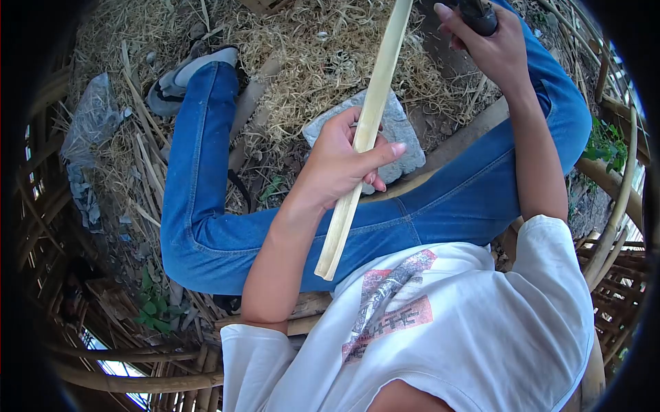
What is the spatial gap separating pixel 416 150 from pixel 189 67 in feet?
1.746

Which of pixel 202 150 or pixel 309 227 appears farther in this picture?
pixel 202 150

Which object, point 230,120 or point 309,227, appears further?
point 230,120

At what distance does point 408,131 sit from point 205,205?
15.63 inches

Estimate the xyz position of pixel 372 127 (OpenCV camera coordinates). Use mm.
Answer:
(41, -95, 219)

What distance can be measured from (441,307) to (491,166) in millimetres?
224

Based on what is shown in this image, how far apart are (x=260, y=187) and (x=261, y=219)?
26.2 cm

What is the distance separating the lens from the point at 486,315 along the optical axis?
14.6 cm

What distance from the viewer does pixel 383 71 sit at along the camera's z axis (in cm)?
21.5

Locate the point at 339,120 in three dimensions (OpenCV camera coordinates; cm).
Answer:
(0.4, -10.1, 21.7)

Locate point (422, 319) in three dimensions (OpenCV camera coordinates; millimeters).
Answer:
(87, 107, 180)

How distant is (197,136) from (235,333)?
31.2cm

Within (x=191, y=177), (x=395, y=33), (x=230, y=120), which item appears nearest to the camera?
(x=395, y=33)

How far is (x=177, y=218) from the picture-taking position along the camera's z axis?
27.1 cm

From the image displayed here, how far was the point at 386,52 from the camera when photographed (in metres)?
0.211

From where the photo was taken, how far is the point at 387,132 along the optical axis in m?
0.381

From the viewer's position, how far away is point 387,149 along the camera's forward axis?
0.668 feet

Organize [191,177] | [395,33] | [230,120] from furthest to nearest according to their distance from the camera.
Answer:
[230,120] → [191,177] → [395,33]

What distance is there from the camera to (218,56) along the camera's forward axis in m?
0.303

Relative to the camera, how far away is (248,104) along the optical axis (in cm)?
39.3

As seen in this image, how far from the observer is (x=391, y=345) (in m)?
0.168

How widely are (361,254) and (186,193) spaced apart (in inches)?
12.11

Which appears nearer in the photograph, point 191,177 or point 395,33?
point 395,33
